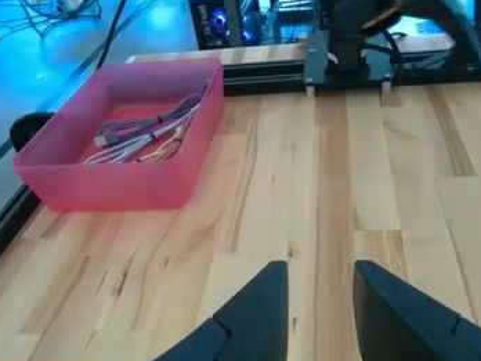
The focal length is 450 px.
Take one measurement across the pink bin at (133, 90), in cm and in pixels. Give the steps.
Real size ≈ 21.2 cm
Opposite edges: (31, 140), (215, 132)
Size in the image = √((215 − 31)² + (140 − 132)²) = 184 px
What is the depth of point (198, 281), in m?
0.406
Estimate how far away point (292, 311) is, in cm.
36.9
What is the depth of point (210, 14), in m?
2.474
